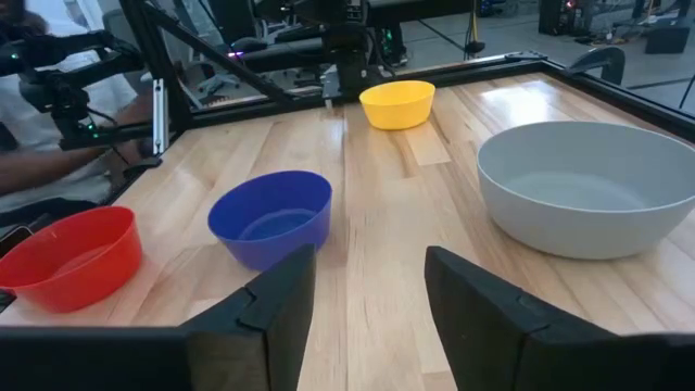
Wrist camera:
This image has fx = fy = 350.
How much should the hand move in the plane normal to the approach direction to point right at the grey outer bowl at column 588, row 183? 233mm right, 53mm down
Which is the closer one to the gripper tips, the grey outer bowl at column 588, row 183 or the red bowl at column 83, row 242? grey outer bowl
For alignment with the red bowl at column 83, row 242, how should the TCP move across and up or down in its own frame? 301mm left, 128mm down
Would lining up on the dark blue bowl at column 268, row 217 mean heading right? no
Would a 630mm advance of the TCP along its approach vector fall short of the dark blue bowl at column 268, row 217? no
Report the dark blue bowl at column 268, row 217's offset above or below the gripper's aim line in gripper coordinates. 104mm down
